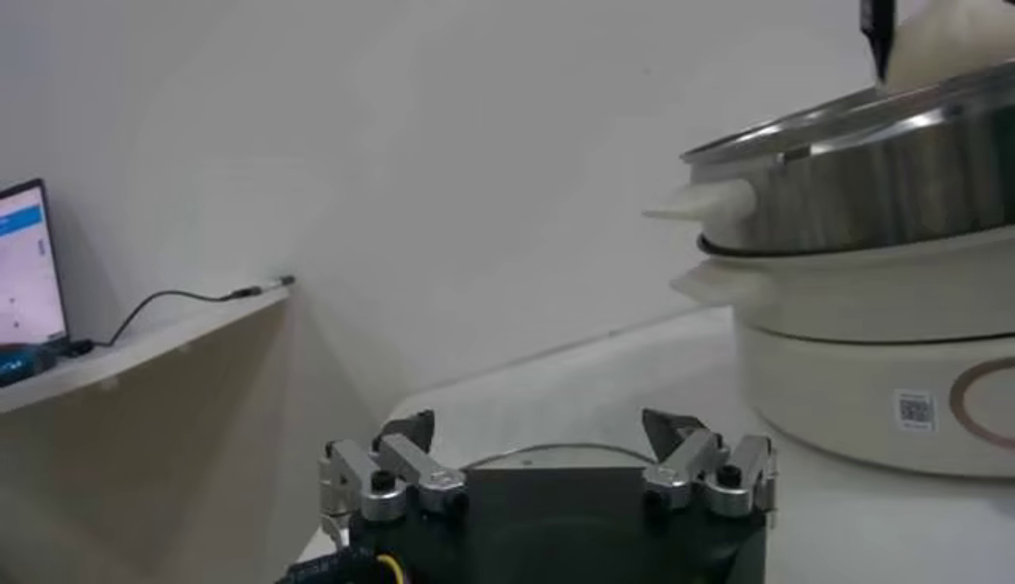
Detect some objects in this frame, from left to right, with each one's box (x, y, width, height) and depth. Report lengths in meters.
laptop: [0, 179, 68, 173], 0.735 m
blue black object: [0, 344, 57, 43], 0.521 m
stainless steel steamer pot: [645, 62, 370, 195], 0.267 m
white electric cooker: [647, 63, 368, 413], 0.278 m

